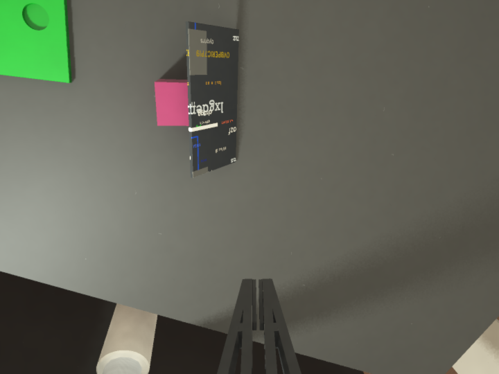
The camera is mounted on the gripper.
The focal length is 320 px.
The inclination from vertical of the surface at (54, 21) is 90 degrees.
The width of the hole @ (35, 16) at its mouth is 1 inch.
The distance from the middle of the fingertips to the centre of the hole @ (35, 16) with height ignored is 9 inches.
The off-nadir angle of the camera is 24 degrees.
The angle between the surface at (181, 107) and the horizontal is 0 degrees.
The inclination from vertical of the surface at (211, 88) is 44 degrees.
